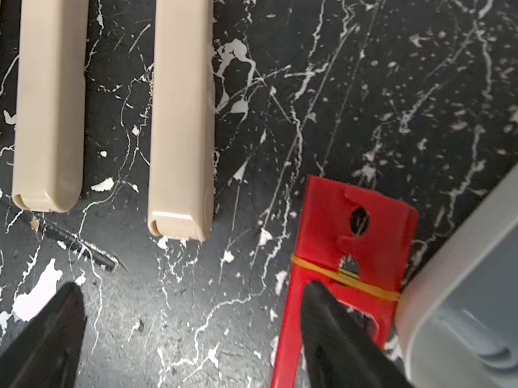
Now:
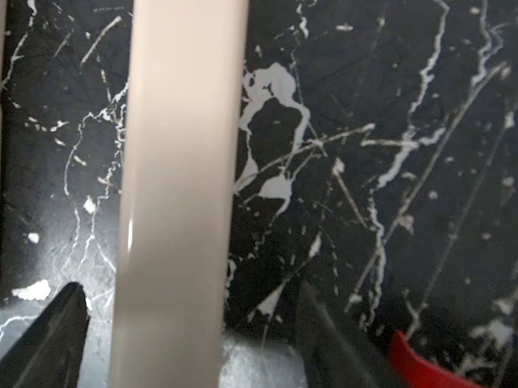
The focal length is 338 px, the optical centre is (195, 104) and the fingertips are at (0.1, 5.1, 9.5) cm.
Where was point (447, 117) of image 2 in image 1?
[329, 56]
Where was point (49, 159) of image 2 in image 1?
[111, 107]
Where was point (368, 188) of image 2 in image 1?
[290, 100]
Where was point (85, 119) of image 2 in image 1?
[132, 82]
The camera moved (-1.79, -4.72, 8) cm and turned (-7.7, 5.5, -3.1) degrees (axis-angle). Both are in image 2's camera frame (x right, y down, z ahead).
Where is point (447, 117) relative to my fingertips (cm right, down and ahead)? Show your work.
Match in image 1: (329, 56)
Lens distortion: small
Corrected for the turn = (329, 56) rotated by (7.7, -5.5, 3.1) degrees = (299, 17)
Disparity in x = 299 − 447 = -148 px
Pixels from centre = 299 − 195 = 104 px
Depth = (focal length × move right − pixels from centre × move ahead) / disparity = (338 × (-1.79) − 104 × 8) / (-148) = (-605.02 − 832) / (-148) = -1437.02 / (-148) = 9.7 cm
Right of the camera = (x − centre x) × depth / focal length = (447 − 195) × 9.7 / 338 = 7.2 cm
Down from the camera = (y − centre y) × depth / focal length = (117 − 104) × 9.7 / 338 = 0.4 cm
From the fingertips = (right, down, depth) − fingertips = (7.2, 0.4, 9.7) − (0.1, 5.1, 9.5) = (7.1, -4.7, 0.2) cm
Between the fingers? no
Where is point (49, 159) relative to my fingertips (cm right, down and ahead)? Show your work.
Match in image 1: (111, 107)
Lens distortion: small
Corrected for the turn = (111, 107) rotated by (7.7, -5.5, 3.1) degrees = (76, 55)
Disparity in y = 55 − 159 = -104 px
Pixels from centre = 55 − 104 = -49 px
Depth = (focal length × move down − pixels from centre × move ahead) / disparity = (338 × (-4.72) − (-49) × 8) / (-104) = (-1595.36 − (-392)) / (-104) = -1203.36 / (-104) = 11.6 cm
Right of the camera ≈ -5.0 cm
Down from the camera ≈ 1.7 cm
From the fingertips = (right, down, depth) − fingertips = (-5.0, 1.7, 11.6) − (0.1, 5.1, 9.5) = (-5.1, -3.4, 2.1) cm
Between the fingers? no
